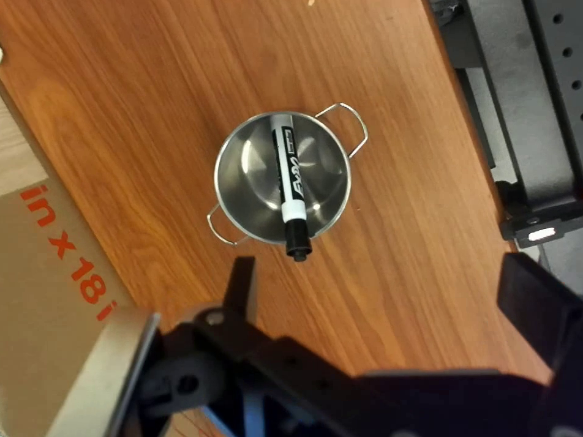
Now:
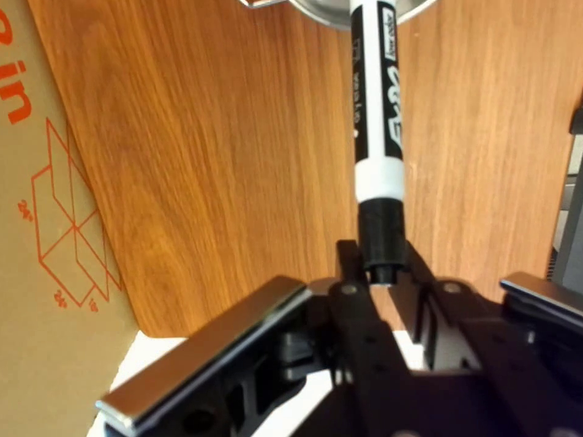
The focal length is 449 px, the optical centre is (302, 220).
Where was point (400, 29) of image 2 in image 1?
[347, 210]
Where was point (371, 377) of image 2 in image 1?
on the gripper
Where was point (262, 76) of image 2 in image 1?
[266, 265]
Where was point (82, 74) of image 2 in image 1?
[152, 297]
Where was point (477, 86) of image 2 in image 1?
[416, 229]
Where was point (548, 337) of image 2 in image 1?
on the gripper
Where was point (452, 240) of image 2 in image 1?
[451, 342]
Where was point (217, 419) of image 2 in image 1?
on the gripper
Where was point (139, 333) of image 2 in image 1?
out of view
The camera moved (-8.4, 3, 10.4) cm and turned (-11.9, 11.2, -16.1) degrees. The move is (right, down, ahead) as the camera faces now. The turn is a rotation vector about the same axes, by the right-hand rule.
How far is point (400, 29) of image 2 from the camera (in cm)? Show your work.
In image 1: (347, 210)
Lens distortion: small
Without the rotation = (347, 210) rotated by (11.9, -11.2, 16.1) degrees = (274, 117)
Disparity in x = 274 - 400 = -126 px
Pixels from centre = 274 - 302 = -28 px
Depth = (focal length × move right - pixels from centre × move ahead) / disparity = (449 × (-8.4) - (-28) × 10.4) / (-126) = (-3771.6 - (-291.2)) / (-126) = -3480.4 / (-126) = 27.6 cm
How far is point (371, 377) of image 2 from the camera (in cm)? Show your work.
In image 1: it moves with the camera, so can't triangulate
Depth by eye ≈ 8.4 cm
